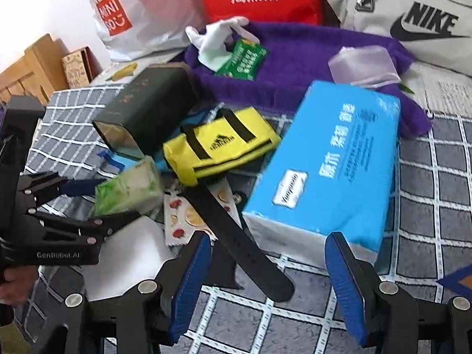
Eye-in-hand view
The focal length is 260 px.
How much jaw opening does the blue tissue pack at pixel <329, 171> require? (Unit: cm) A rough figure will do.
about 8cm

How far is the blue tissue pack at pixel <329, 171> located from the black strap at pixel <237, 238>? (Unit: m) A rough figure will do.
about 0.09m

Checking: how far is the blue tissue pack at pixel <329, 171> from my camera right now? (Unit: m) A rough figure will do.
about 0.17m

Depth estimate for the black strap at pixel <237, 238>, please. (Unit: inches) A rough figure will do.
about 8in

